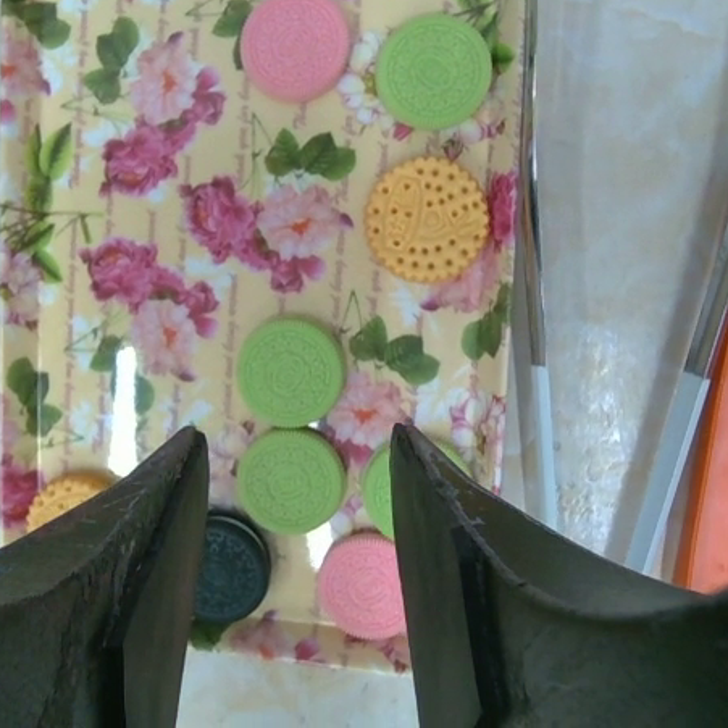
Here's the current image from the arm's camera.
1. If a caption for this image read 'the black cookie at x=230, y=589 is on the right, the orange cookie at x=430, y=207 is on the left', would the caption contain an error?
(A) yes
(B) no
A
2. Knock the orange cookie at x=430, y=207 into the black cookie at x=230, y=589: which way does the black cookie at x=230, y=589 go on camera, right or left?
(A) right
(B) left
B
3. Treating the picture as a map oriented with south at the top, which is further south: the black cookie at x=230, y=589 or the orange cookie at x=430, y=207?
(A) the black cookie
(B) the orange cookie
B
